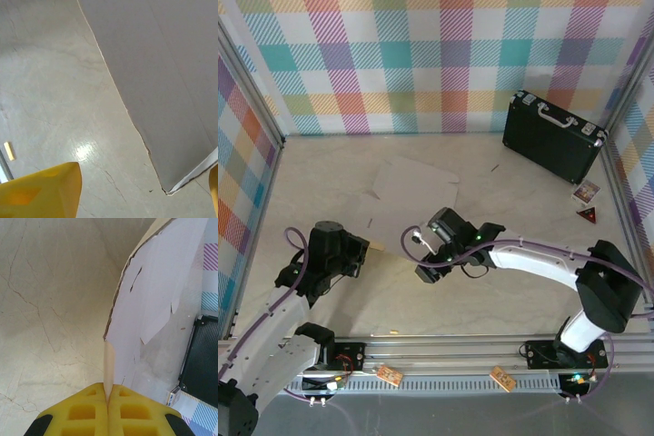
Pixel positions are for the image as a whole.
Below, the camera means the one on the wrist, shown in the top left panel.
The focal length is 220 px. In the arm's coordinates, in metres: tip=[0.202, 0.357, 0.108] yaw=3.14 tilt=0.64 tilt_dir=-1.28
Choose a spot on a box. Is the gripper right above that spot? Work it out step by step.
Box: at (199, 69)
Going straight down, the gripper lands at: (168, 149)
Error right in the picture ≈ 0.029 m
Error up in the picture ≈ 0.068 m
Picture right, in the arm's axes = (cos(yaw), sin(yaw)) = (cos(3.14), sin(3.14)) = (-1.000, 0.002)
Picture up, in the arm's axes = (-sin(yaw), cos(yaw)) = (-0.002, -1.000)
Move = error right × picture right + error up × picture up = 0.029 × (-1.000, 0.002) + 0.068 × (-0.002, -1.000) = (-0.029, -0.068) m
Target = tip + move = (0.202, 0.357) + (-0.029, -0.068) = (0.173, 0.289) m
Length of the move = √((-0.029)² + (-0.068)²) = 0.074 m
Lined up (within 0.02 m)? 0.074 ≥ 0.02, so no
